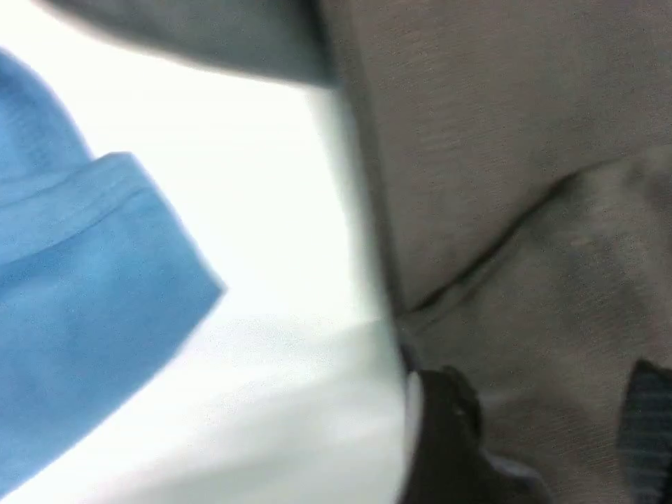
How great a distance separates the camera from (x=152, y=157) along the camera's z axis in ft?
0.541

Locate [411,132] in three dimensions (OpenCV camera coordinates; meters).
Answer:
(0.019, -0.030, 0.158)

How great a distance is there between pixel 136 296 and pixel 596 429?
4.79 inches

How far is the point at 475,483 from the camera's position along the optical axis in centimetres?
8.4

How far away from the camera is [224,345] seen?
0.171m

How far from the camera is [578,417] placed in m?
0.169

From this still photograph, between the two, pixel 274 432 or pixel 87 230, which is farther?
pixel 274 432

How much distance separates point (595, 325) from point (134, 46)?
13.8cm

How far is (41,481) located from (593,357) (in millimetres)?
157

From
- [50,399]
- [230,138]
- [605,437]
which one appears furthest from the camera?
[230,138]

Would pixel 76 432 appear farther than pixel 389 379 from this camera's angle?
No

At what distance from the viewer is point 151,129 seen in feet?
0.537

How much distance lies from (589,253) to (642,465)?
2.66 inches

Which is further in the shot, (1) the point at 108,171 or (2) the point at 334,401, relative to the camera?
(2) the point at 334,401

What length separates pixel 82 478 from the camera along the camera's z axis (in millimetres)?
179

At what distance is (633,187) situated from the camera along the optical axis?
6.32 inches

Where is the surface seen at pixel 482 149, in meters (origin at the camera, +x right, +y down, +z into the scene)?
(0.036, -0.025, 0.160)

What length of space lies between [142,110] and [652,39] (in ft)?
0.414

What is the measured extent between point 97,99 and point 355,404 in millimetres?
106

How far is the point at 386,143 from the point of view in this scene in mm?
158

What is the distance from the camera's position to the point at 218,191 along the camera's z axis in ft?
0.543

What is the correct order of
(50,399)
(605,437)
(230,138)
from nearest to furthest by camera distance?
(605,437) < (50,399) < (230,138)

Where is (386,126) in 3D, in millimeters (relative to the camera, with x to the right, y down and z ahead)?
(12, -31, 157)
